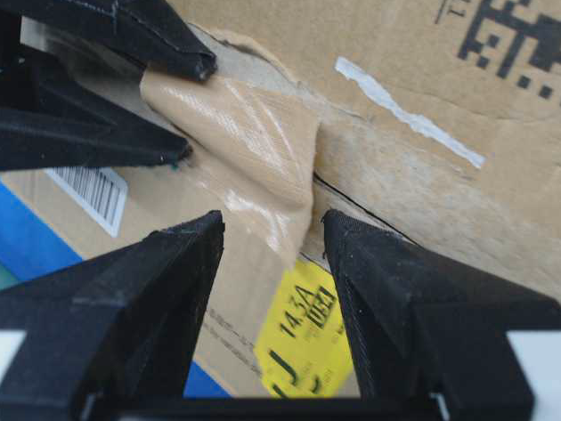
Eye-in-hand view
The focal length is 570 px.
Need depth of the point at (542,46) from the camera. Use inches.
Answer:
4.5 in.
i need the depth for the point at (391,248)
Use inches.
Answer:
4.3 in.
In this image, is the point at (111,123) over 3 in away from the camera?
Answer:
Yes.
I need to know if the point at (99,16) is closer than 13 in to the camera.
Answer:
Yes.
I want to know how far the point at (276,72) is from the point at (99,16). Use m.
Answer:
0.050 m.
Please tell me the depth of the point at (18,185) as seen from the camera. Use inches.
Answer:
11.1 in.
